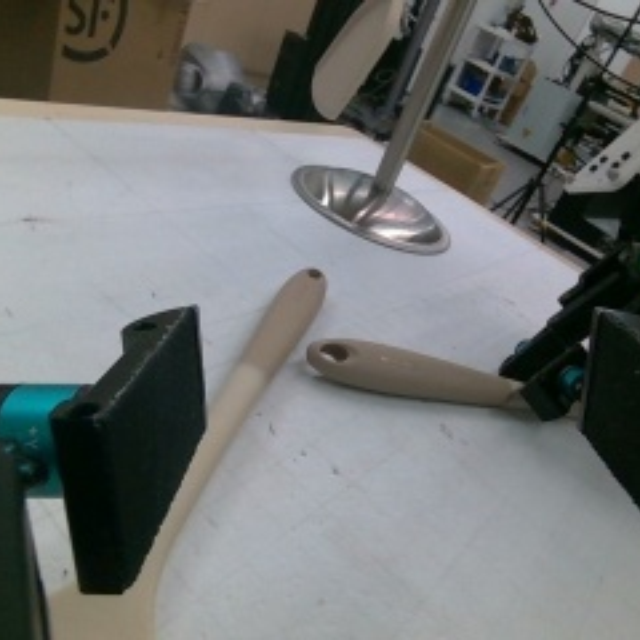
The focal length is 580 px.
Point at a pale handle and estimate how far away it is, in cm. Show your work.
Pixel: (369, 366)
Opposite edges: (407, 395), (416, 353)
Size in the image = √((416 - 407)² + (395 - 353)²) = 43 px
True size ≈ 2.1 cm
Distance from the camera = focal length · true size / size in the image = 580 · 2.1 / 43 = 28.3 cm
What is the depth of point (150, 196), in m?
0.367
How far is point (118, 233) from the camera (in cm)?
31.5
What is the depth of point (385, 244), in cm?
45.0
